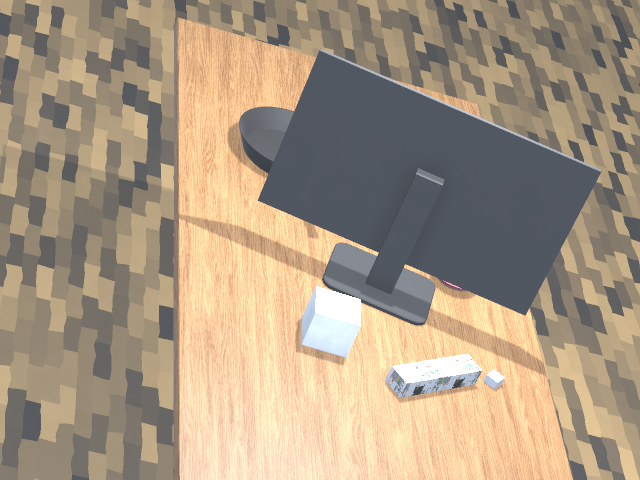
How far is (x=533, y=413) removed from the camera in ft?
11.65

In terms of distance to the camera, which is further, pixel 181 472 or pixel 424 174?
pixel 424 174

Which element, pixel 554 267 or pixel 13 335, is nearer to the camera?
pixel 13 335

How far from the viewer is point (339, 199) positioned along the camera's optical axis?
363.5 cm

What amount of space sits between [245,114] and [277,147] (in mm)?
98

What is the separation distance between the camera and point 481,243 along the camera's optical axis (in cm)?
362.1

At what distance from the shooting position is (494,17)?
22.290 ft

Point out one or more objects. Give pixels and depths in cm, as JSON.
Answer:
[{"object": "block", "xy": [494, 379], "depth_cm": 356.2}, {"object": "monitor", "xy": [421, 193], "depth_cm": 356.3}]

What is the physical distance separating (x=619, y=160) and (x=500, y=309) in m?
2.53

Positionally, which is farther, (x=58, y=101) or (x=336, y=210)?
(x=58, y=101)

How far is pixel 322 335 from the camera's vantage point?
11.324 ft

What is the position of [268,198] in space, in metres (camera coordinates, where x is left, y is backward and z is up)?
(0.101, -3.666, 0.081)

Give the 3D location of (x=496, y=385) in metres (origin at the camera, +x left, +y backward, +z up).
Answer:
(-0.335, -3.564, -0.276)

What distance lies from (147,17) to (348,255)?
2.31m

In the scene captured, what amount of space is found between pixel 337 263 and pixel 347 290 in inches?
3.34

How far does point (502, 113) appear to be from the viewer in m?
6.20

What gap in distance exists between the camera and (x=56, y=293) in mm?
4567

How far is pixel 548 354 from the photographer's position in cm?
512.5
